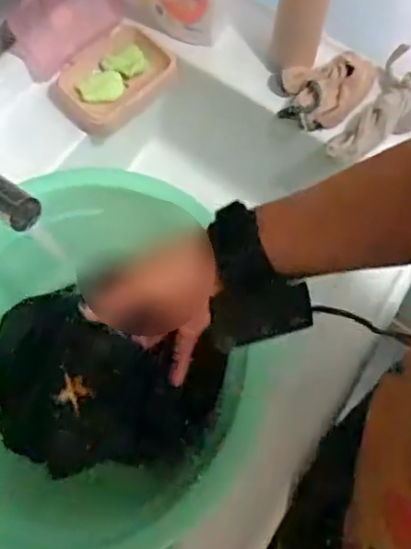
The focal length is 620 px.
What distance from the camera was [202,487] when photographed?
0.555m

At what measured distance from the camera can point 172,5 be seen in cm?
65.7

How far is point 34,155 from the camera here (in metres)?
0.745

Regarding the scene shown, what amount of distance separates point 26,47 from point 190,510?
0.481 metres

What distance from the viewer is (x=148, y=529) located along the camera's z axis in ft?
1.837

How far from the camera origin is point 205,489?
0.554 m

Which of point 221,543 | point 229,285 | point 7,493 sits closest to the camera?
point 229,285

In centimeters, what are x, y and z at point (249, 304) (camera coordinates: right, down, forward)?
(3.1, 1.7, 45.1)

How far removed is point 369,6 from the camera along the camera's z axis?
2.074 feet

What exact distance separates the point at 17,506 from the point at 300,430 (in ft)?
0.841

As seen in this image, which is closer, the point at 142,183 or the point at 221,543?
the point at 221,543

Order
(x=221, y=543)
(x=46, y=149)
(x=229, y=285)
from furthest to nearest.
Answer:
1. (x=46, y=149)
2. (x=221, y=543)
3. (x=229, y=285)

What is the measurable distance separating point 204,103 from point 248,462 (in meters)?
0.382

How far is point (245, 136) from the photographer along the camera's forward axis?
28.65 inches

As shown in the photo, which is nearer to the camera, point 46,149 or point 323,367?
point 323,367

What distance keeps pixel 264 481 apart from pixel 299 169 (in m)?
0.341

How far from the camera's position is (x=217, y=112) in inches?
28.18

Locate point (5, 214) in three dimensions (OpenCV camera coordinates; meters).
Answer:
(-0.164, -0.052, 0.518)

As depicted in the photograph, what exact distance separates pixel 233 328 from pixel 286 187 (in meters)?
0.339

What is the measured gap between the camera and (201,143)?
2.463 ft

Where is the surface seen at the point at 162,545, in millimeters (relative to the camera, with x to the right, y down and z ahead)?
(-32, 197, 543)

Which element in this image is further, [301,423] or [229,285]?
[301,423]

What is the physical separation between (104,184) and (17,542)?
30.4 cm
